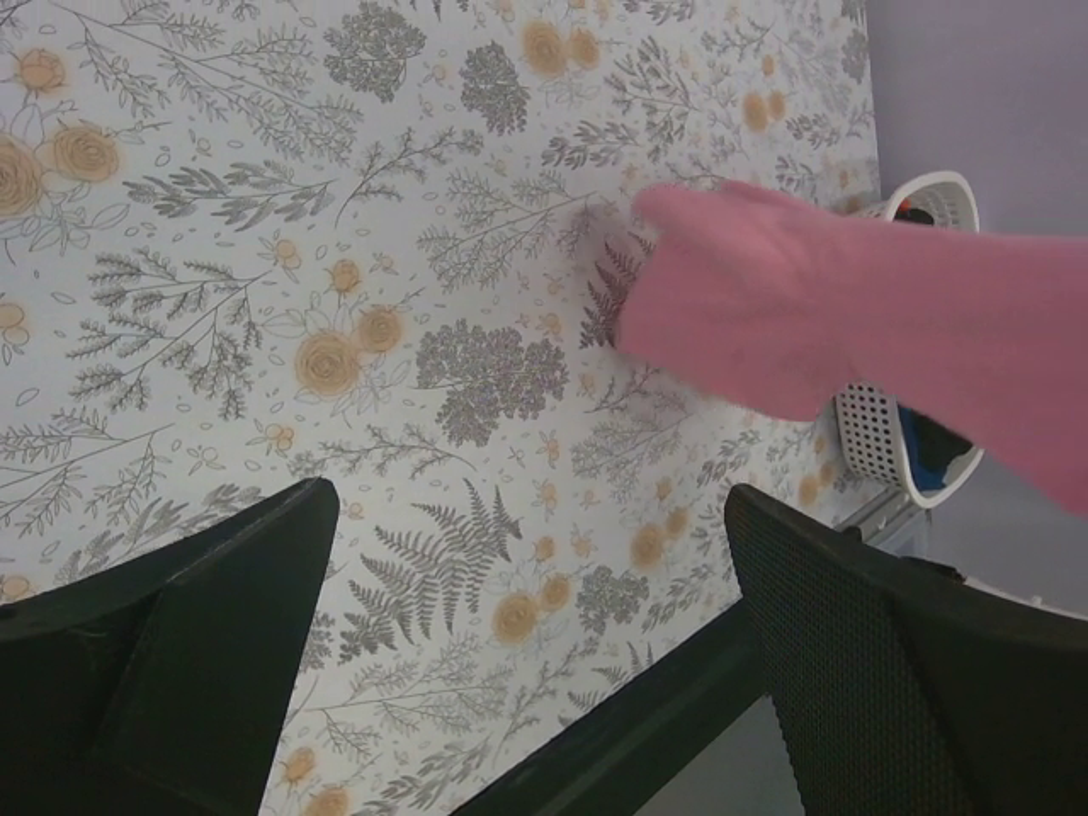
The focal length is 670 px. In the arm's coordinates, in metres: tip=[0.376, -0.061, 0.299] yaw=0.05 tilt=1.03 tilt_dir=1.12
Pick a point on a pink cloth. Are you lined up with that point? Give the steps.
Pink cloth: at (769, 298)
Where the gripper would land if lowered straight down: (216, 433)
Offset right in the image ≈ 0.293 m
Offset up in the image ≈ 0.083 m
Image right, in the arm's axes = (cos(yaw), sin(yaw)) = (cos(0.05), sin(0.05)) = (0.999, 0.050)
Image up, in the arm's axes = (-sin(yaw), cos(yaw)) = (-0.050, 0.999)
Move = offset right * image right + offset up * image up = 0.293 * (0.999, 0.050) + 0.083 * (-0.050, 0.999) = (0.289, 0.098) m
New position = tip + move = (0.376, -0.061) + (0.289, 0.098) = (0.665, 0.037) m
Length of the move = sqrt(0.289^2 + 0.098^2) = 0.305 m
Lined up (within 0.02 m)? 0.305 >= 0.02, so no
